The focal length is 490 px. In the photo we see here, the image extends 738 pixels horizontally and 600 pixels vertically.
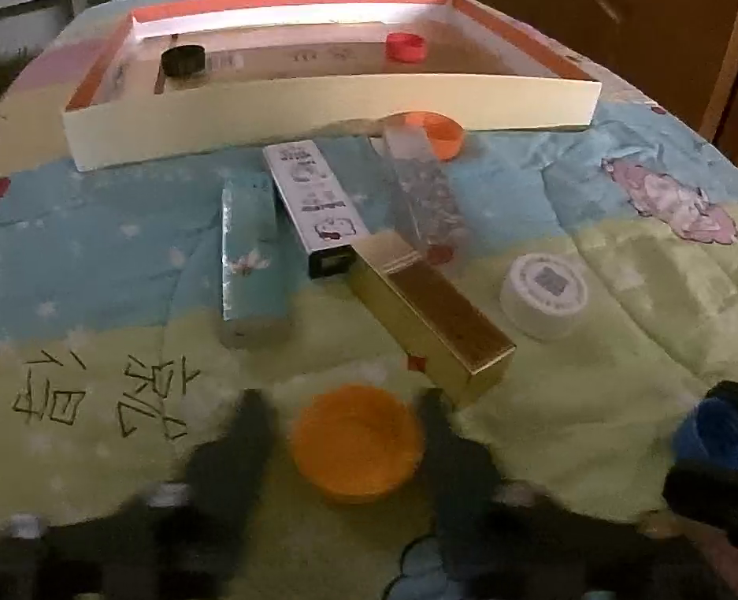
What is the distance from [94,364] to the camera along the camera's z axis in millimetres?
131

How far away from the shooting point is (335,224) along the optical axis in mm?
172

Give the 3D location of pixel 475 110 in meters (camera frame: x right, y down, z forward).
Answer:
(0.058, -0.101, 0.242)

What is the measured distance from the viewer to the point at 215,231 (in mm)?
178

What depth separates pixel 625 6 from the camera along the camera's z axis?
1.938 ft

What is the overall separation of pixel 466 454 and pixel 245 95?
18.2 centimetres

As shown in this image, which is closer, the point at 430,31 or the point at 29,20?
the point at 430,31

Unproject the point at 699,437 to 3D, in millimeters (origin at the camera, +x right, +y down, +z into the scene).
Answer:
(96, 41, 113)

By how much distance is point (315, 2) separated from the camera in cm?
36.9

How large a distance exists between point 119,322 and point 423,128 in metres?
0.154

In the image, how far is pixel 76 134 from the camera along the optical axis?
188mm

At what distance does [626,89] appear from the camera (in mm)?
353

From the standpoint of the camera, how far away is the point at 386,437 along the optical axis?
0.114 meters

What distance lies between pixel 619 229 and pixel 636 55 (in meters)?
0.623

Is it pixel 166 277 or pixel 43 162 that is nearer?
pixel 166 277

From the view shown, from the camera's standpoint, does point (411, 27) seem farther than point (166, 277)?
Yes

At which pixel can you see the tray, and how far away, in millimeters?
[335, 104], 220 millimeters

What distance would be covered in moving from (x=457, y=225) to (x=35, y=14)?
2089 mm
